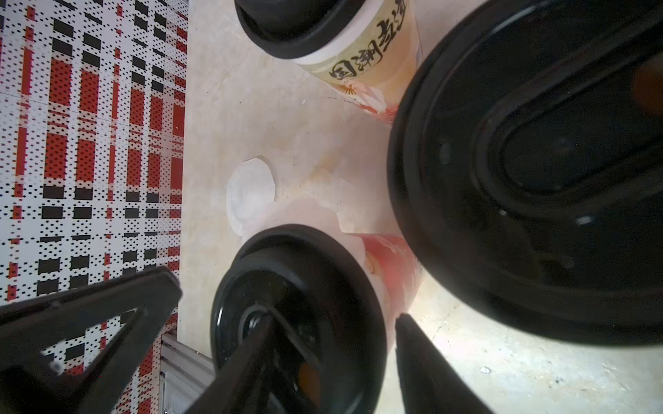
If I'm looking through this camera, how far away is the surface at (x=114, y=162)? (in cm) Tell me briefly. Estimated at 43.9 centimeters.
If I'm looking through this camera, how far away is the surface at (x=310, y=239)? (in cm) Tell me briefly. Estimated at 9.3 centimeters.
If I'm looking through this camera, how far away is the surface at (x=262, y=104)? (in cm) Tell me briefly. Estimated at 36.1 centimeters.
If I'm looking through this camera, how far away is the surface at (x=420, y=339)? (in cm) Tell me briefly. Estimated at 8.1 centimeters.
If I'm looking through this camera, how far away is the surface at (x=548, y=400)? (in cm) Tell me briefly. Estimated at 18.5 centimeters.
